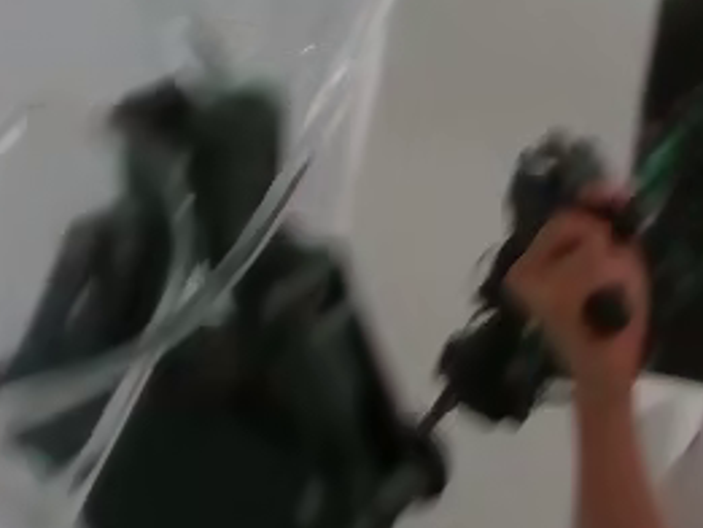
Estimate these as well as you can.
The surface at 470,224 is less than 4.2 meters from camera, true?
yes

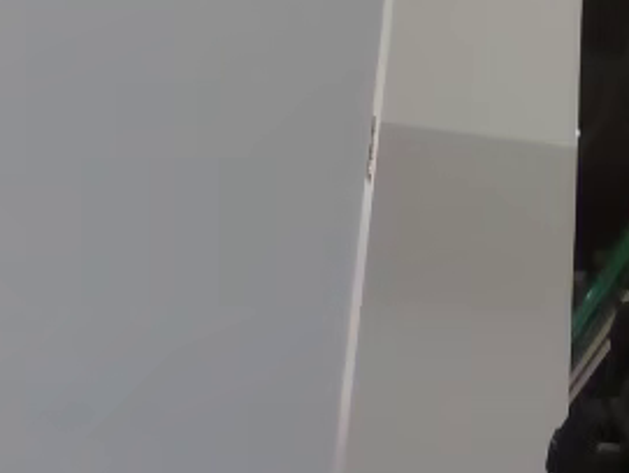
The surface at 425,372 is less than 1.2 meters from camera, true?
no

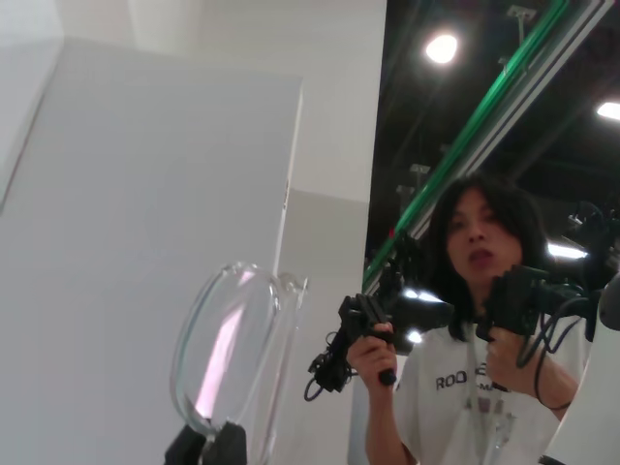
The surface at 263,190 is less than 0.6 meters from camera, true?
no

